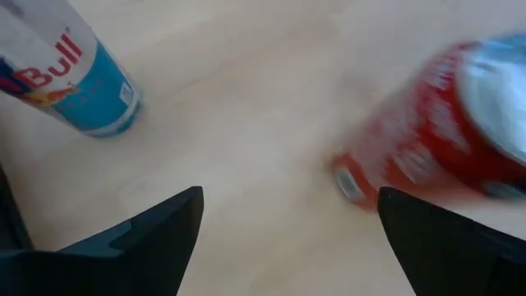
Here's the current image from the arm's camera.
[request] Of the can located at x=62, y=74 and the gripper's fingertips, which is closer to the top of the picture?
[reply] The can located at x=62, y=74 is nearer the top of the picture than the gripper's fingertips.
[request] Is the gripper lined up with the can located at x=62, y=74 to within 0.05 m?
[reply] nope
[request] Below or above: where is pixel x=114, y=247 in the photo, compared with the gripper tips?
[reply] Pixel x=114, y=247 appears below the gripper tips in the photo.
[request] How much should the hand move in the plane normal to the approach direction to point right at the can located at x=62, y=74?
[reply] Move 0.108 m left and 0.047 m up.
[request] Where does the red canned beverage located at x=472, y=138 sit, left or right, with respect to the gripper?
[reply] I'm going with right.
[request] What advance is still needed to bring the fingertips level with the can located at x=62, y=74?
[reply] Close to 0.035 m.
